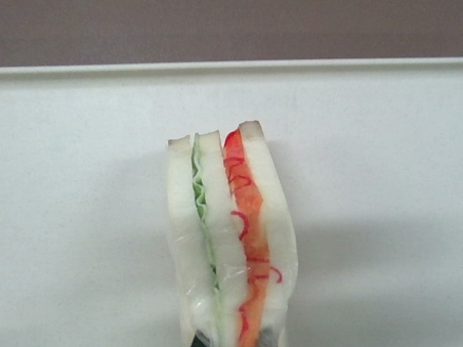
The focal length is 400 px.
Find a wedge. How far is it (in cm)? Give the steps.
Position in the image: (228, 266)
Edge pixels: (180, 295), (296, 279)
Size in pixels = sqrt((296 - 180)^2 + (295 - 279)^2) = 117 px
True size: about 4.2 cm
Depth = focal length * true size / size in pixels = 400 * 4.2 / 117 = 14.4 cm
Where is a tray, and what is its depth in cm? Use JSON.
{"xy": [41, 216], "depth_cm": 22.9}
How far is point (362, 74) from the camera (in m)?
0.245
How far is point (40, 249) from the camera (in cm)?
23.0
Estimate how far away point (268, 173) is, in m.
0.154
